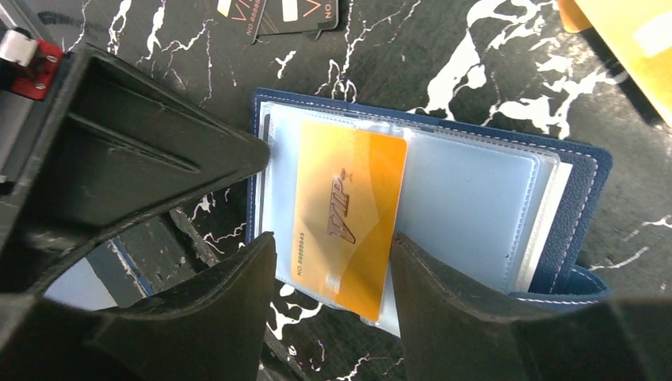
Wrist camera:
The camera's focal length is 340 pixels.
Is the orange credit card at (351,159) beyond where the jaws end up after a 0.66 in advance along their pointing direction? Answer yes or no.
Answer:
Yes
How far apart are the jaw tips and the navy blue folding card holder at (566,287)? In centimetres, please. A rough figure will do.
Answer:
Roughly 9 cm
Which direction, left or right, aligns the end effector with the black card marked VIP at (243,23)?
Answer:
Left
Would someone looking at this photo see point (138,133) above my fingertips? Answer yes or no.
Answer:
Yes
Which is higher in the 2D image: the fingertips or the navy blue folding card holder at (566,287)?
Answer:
The fingertips
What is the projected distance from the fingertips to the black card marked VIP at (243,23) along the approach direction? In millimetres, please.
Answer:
Roughly 102 mm
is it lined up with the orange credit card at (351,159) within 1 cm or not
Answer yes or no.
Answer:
No
